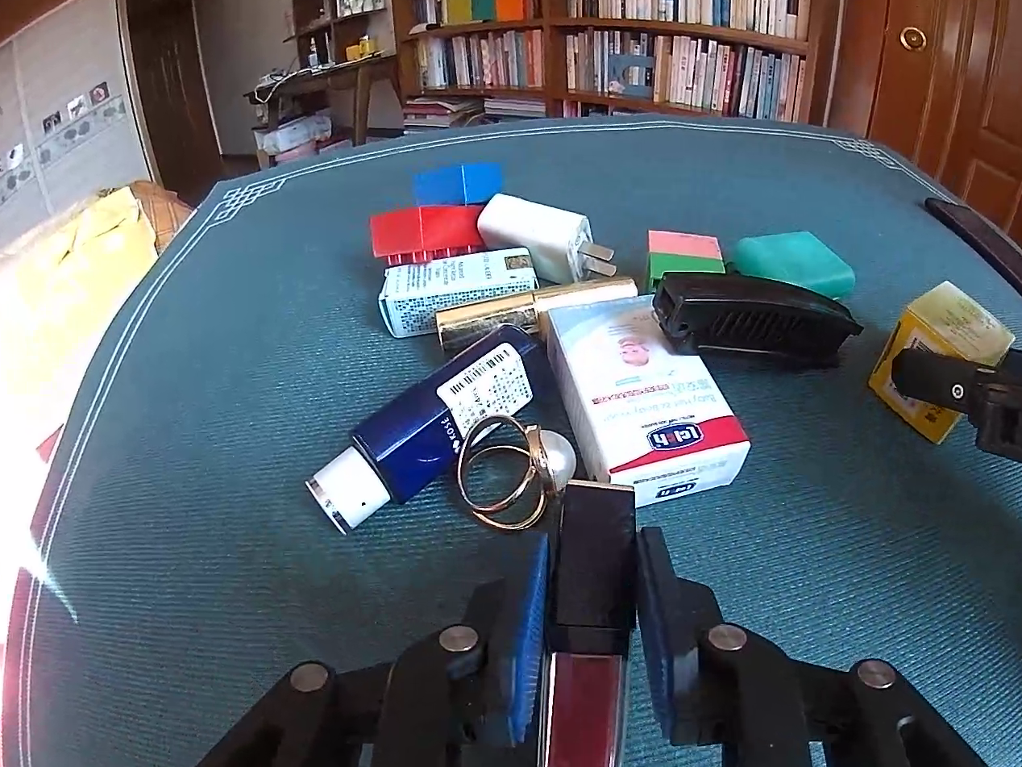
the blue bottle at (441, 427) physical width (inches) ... 1.1
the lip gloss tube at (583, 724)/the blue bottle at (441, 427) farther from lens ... blue bottle
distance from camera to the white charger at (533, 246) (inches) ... 8.2
